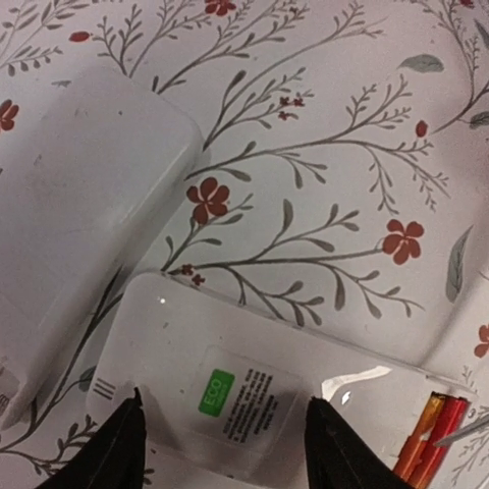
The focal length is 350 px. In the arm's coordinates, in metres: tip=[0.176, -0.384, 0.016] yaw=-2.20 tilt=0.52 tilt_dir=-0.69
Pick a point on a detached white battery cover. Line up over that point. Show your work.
Detached white battery cover: pixel (87, 193)
Spot straight below the gripper: (226, 414)
Offset right in the image ≈ -0.042 m
Offset up in the image ≈ 0.067 m
Image right, in the arm's axes = (cos(yaw), sin(yaw)) = (cos(-2.20), sin(-2.20)) = (-0.589, -0.808)
Image up, in the arm's axes = (-sin(yaw), cos(yaw)) = (0.808, -0.589)
Move = offset right × image right + offset up × image up = -0.042 × (-0.589, -0.808) + 0.067 × (0.808, -0.589) = (0.079, -0.006) m
Target = tip + move = (0.176, -0.384) + (0.079, -0.006) = (0.255, -0.390) m
Length of the move = √(0.079² + (-0.006)²) = 0.079 m
Already lined up (within 0.02 m)? 0.079 ≥ 0.02, so no
